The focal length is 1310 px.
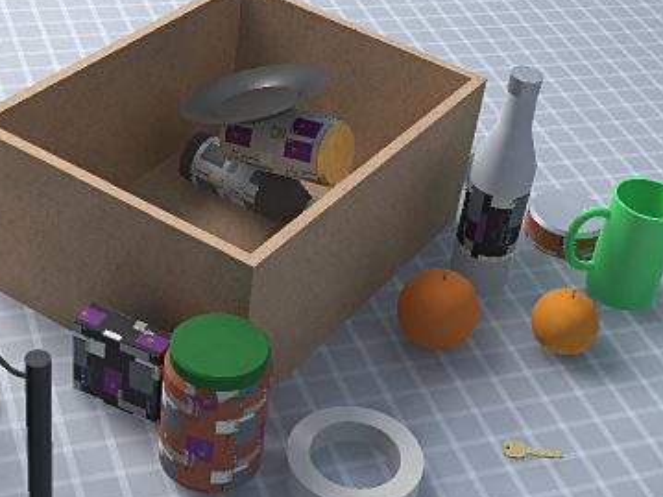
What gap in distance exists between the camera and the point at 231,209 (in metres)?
1.354

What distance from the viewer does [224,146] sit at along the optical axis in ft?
4.242

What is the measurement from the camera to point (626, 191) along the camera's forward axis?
1299 millimetres

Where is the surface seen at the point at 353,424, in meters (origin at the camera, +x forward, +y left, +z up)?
(1.100, -0.019, -0.148)

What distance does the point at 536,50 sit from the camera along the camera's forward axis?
1728 millimetres

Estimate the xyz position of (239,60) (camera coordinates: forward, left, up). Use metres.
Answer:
(1.447, 0.101, 0.206)

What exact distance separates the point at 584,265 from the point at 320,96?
33.5cm

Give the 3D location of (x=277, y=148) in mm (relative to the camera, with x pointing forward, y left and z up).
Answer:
(1258, 51, 95)

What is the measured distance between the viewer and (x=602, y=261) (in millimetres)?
1293

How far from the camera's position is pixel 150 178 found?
1.380m

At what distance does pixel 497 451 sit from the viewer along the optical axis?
3.691 feet

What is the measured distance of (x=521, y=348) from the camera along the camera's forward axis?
1240 mm

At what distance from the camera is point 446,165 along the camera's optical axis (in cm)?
129.9
